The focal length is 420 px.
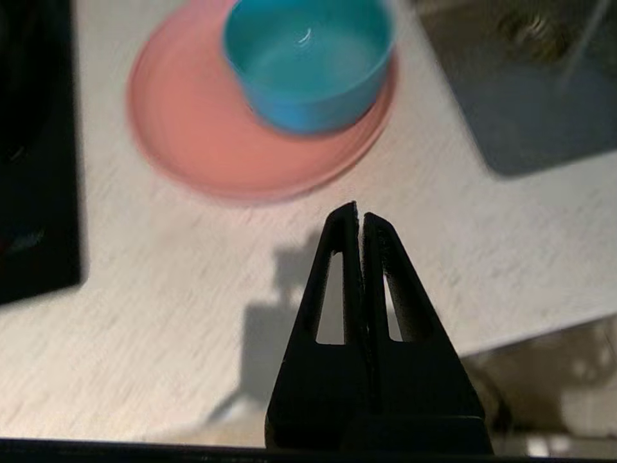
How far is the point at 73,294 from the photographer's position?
29.2 cm

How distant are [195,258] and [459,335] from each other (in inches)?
7.11

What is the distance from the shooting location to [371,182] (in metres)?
0.296

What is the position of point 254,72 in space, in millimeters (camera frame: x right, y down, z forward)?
(-41, -124, 328)

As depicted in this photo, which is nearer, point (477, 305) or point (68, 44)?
point (477, 305)

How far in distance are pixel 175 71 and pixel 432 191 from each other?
8.89 inches

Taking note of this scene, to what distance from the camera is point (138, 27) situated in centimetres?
37.2

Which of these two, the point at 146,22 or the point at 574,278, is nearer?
the point at 574,278

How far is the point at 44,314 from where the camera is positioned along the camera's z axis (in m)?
0.289

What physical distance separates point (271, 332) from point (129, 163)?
0.565 feet

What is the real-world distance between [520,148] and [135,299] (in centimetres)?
28.9

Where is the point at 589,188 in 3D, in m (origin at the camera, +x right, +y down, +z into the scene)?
(0.190, -0.029, 0.277)

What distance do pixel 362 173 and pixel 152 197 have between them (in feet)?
0.510

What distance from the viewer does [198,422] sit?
254 mm

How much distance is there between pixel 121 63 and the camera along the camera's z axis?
1.178ft

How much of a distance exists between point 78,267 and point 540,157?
334mm

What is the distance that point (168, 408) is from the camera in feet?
0.849

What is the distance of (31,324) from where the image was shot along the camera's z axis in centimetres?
28.8

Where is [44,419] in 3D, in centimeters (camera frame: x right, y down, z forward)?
(-16.7, 11.9, 26.4)

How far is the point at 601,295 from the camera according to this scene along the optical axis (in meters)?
0.253
